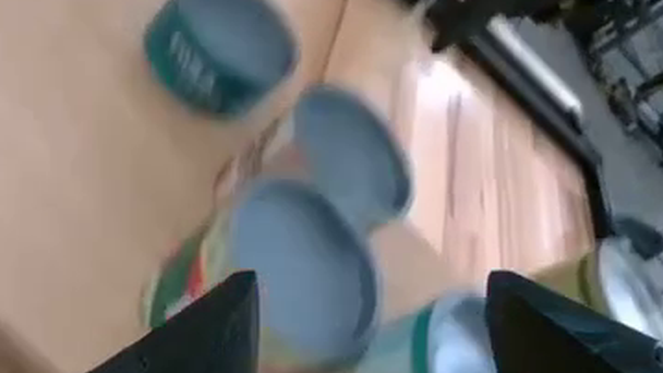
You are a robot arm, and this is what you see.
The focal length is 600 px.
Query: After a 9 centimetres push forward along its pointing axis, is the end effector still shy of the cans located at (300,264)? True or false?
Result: false
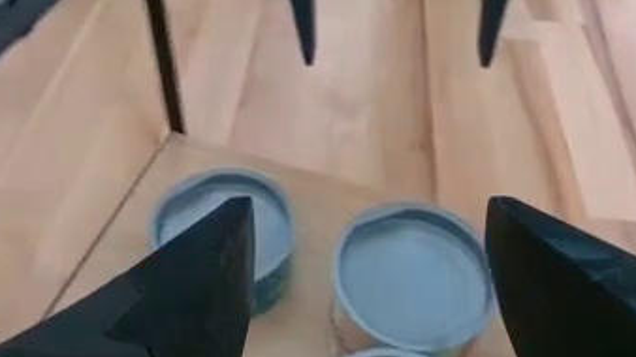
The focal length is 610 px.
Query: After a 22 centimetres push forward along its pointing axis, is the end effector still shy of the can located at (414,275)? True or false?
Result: false
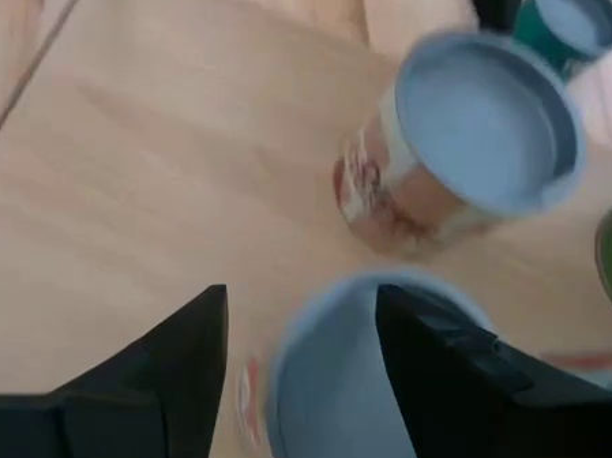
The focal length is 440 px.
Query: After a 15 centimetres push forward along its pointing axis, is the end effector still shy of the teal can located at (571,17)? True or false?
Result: true
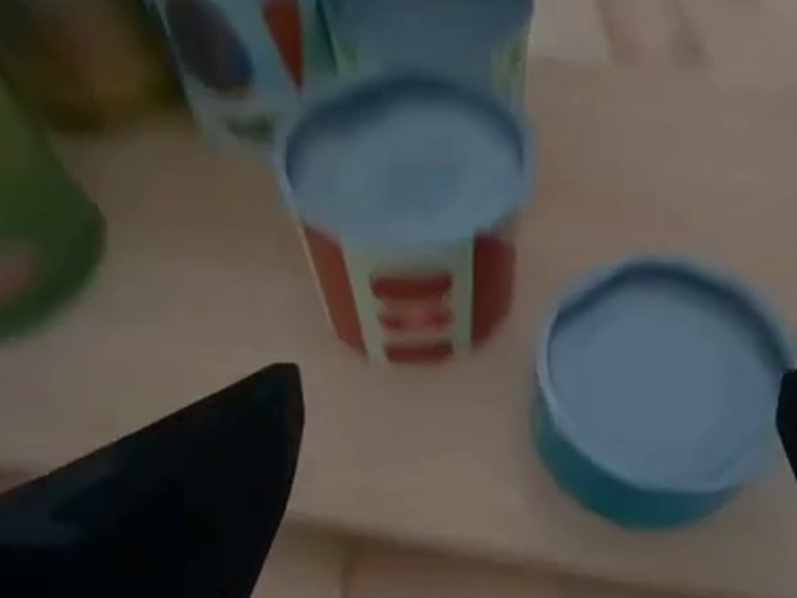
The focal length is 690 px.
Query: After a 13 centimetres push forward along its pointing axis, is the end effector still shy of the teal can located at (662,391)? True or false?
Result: false
